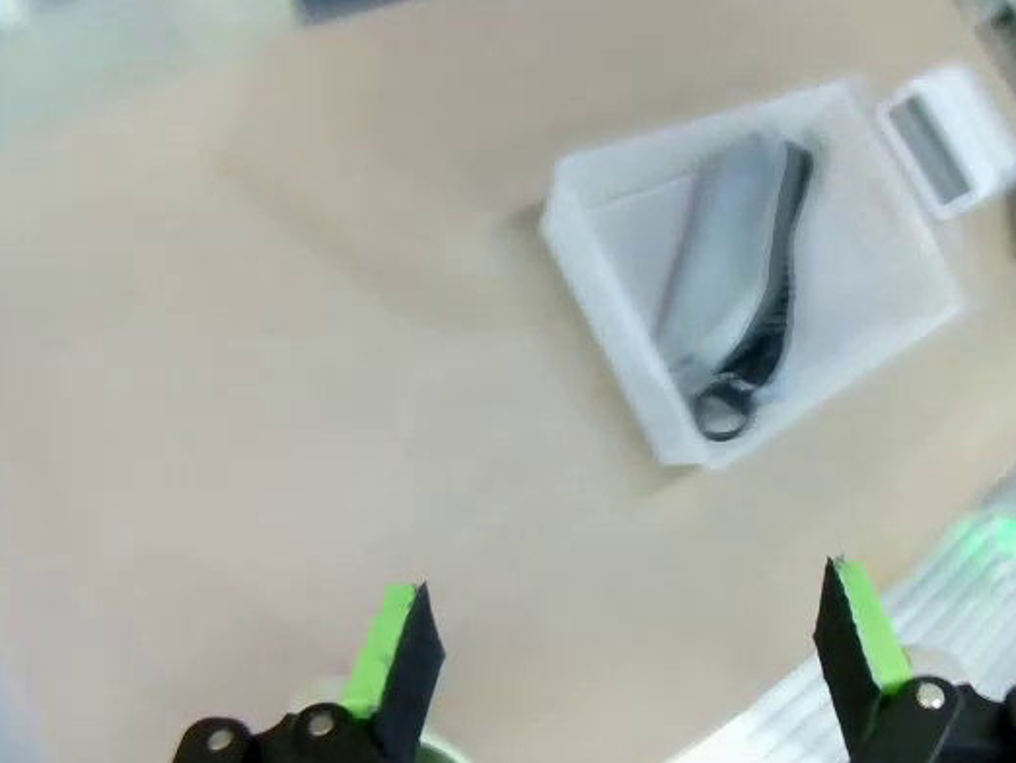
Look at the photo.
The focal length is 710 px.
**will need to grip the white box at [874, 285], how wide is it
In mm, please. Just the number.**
211

